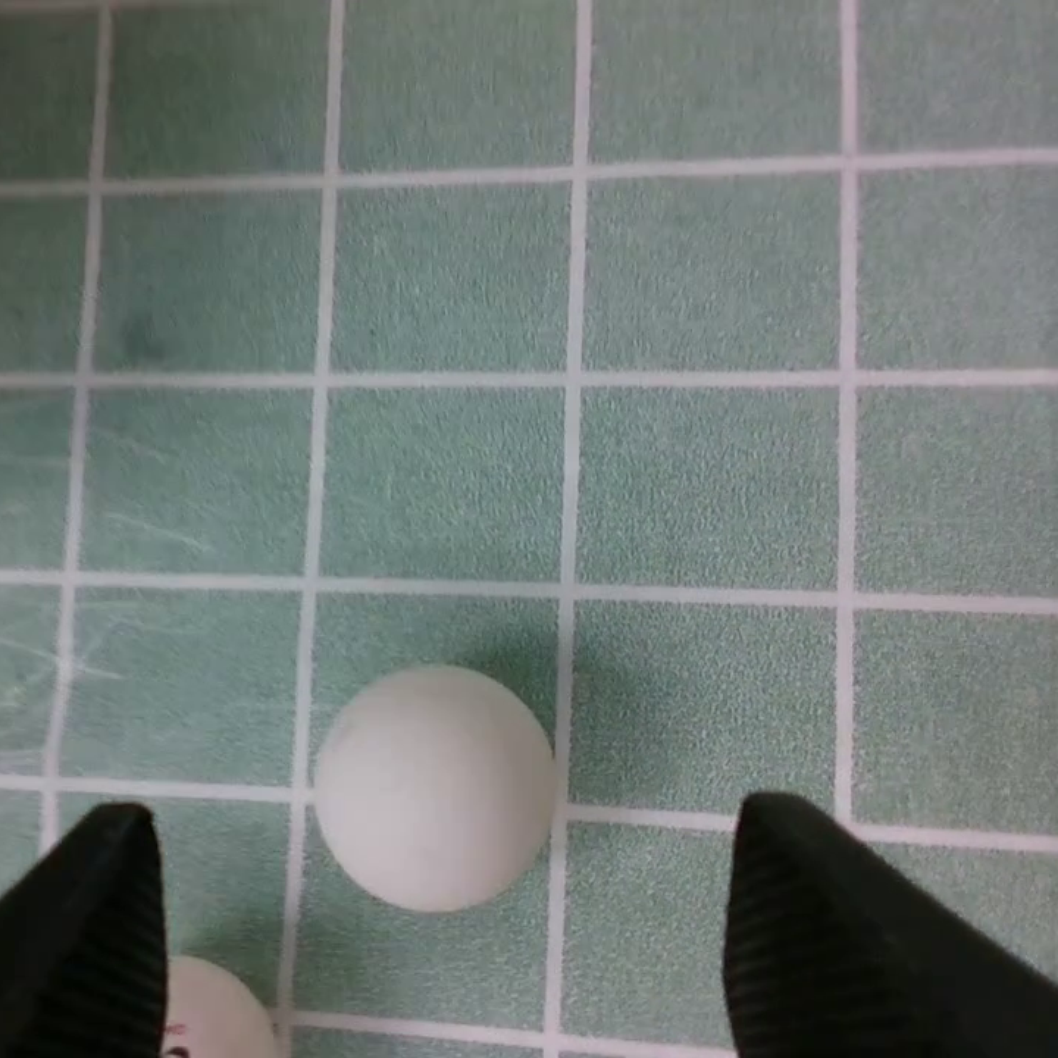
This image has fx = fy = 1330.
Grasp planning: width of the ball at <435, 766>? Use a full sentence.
The ball at <435, 766> has a width of 3.8cm.
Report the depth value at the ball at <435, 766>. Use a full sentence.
The camera is separated from the ball at <435, 766> by 20.6cm.
